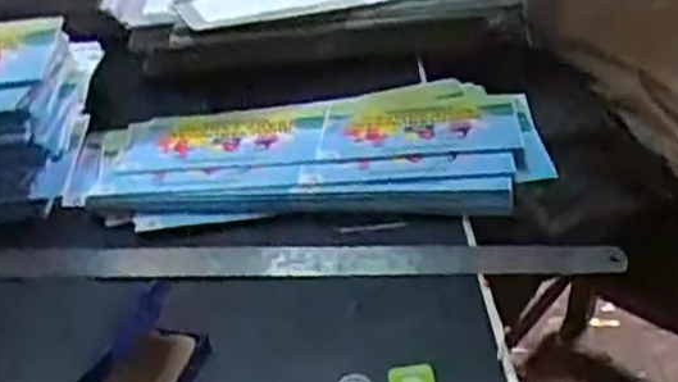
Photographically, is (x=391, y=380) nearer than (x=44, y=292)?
Yes

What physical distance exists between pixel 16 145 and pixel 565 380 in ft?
3.65

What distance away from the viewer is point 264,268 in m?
0.60

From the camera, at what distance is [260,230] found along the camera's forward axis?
62.6 centimetres

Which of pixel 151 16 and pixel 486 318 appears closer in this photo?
pixel 486 318

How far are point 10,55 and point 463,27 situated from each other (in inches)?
16.04

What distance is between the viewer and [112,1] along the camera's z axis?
0.86m

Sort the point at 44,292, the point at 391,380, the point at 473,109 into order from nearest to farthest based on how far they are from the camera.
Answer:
the point at 391,380
the point at 44,292
the point at 473,109

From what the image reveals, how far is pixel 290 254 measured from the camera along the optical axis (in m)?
0.60

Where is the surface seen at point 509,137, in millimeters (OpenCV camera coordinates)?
(128, -40, 660)

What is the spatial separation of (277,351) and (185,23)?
1.132ft

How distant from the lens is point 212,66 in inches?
34.42

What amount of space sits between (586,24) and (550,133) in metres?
0.11

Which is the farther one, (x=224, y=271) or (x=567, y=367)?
(x=567, y=367)

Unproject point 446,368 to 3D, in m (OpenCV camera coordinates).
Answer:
(0.063, 0.104, 0.511)

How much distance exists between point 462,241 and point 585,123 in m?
0.29

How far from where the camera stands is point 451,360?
515mm

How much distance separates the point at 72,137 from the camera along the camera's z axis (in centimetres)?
71.5

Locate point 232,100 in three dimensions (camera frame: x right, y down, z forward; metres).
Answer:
(-0.108, -0.092, 0.902)

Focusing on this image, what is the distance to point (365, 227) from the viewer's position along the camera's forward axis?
0.61 meters

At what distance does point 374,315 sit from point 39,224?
28.2 cm

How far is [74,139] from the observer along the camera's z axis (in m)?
0.72

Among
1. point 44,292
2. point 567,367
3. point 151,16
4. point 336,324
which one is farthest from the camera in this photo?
point 567,367
